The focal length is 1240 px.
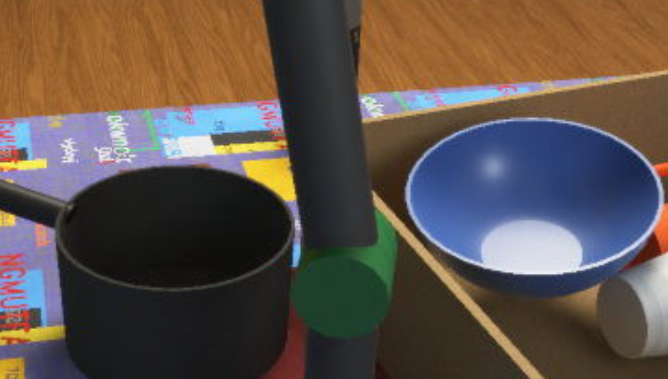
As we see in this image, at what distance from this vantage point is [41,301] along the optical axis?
0.96m

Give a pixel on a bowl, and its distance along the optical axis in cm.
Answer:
(534, 206), 99.5 cm

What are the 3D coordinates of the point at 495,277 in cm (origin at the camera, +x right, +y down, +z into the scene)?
(11.1, 6.0, 86.2)

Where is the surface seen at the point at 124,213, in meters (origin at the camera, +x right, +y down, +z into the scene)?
(-0.162, 0.019, 0.956)

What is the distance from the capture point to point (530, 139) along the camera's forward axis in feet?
3.27

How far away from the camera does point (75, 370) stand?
88.6 centimetres

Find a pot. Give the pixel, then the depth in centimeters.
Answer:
[150, 249], 98.3 centimeters

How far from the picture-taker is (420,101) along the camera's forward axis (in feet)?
4.25

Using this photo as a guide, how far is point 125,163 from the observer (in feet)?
3.77

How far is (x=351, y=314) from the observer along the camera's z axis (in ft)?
2.28

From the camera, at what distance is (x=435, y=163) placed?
0.97 meters

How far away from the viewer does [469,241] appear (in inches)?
38.15
